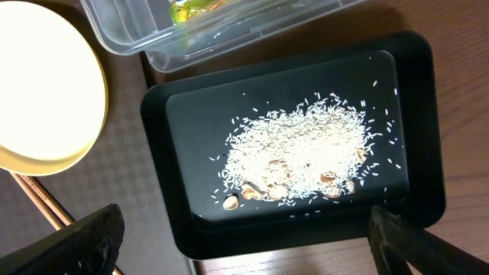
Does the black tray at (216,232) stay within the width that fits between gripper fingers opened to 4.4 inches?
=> Nope.
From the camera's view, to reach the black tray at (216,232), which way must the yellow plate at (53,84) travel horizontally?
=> Right.
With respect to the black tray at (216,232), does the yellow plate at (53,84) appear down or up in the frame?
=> Up.
